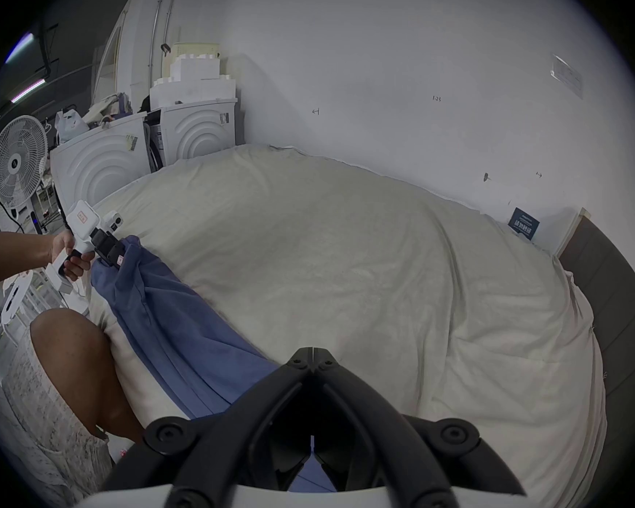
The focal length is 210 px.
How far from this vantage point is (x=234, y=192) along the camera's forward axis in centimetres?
59.9

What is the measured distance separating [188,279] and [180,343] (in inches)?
5.51

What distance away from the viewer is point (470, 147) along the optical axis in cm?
72.5

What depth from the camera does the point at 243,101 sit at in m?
1.24

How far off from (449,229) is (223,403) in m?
0.69

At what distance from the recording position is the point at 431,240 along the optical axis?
49.5 centimetres

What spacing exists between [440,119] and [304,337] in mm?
1076

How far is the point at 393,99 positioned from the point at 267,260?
1008 millimetres

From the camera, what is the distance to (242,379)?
0.20m

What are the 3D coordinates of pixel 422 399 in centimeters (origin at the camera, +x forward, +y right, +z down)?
(20.6, 14.0, 19.0)

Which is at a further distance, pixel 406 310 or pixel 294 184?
pixel 294 184

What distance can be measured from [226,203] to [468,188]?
1.07m

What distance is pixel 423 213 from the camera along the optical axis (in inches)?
24.36

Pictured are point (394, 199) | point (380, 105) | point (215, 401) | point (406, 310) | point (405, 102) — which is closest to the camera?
point (215, 401)

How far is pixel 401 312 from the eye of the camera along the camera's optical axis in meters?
0.32

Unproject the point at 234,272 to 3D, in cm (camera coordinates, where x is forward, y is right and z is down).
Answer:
(35.4, -15.0, 3.2)

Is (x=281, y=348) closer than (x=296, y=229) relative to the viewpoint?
Yes

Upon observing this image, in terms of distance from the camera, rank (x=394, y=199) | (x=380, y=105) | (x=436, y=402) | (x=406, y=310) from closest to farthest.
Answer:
(x=436, y=402), (x=406, y=310), (x=394, y=199), (x=380, y=105)

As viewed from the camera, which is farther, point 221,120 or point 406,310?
point 221,120

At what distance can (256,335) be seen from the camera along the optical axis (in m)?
0.27

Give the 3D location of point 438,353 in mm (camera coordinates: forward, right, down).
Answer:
(256, 185, 150)

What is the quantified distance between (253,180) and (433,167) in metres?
0.85

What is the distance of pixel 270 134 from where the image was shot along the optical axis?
128.3 centimetres
